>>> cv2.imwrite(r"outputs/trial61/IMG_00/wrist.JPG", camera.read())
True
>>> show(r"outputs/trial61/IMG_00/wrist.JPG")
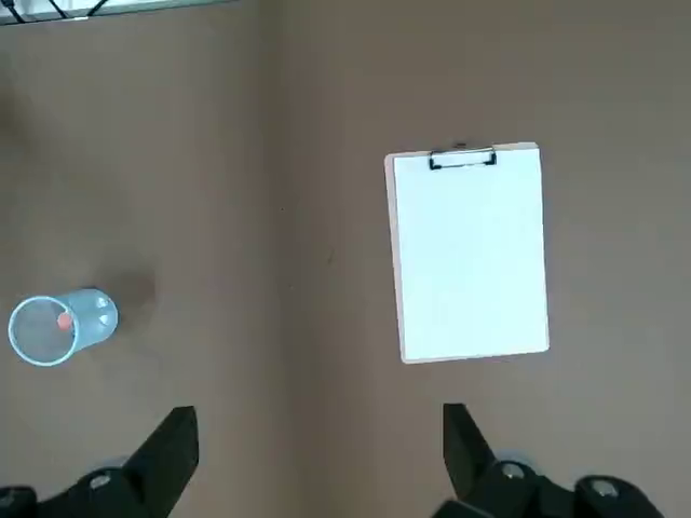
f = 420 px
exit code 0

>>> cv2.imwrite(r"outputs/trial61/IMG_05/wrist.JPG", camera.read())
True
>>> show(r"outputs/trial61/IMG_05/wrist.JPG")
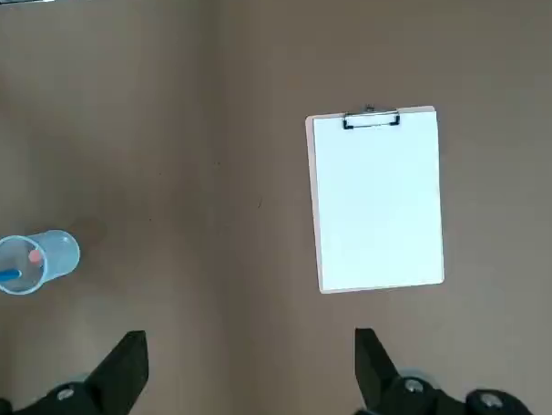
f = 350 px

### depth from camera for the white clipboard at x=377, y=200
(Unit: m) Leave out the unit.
0.62

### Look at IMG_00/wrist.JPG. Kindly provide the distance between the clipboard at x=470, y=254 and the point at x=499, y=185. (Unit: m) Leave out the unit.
0.11

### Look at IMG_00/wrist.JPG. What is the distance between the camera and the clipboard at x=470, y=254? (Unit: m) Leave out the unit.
0.62

